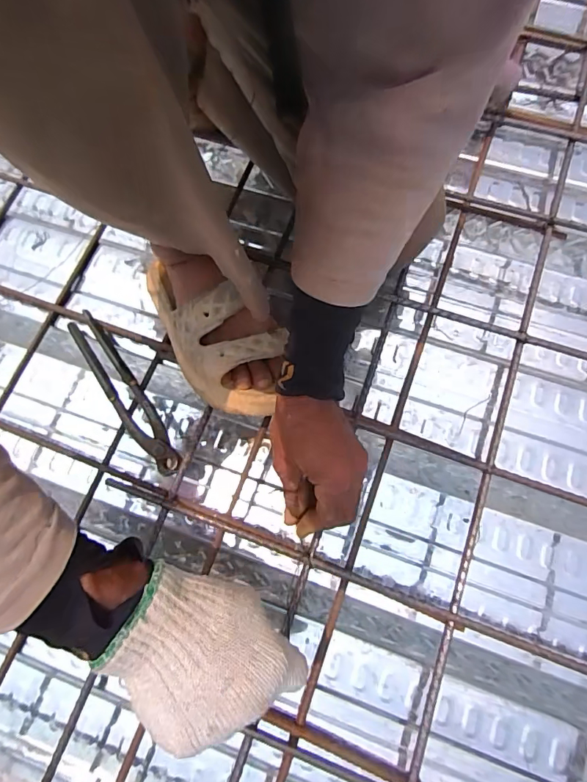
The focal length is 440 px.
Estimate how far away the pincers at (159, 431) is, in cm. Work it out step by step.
Edges: (83, 314), (177, 470)
Actual span ~ 21.3 cm
Apparent span = sqrt((177 - 83)**2 + (470 - 314)**2) = 182 px
Distance from the camera = focal length * actual span / apparent span = 440 * 21.3 / 182 = 51.5 cm
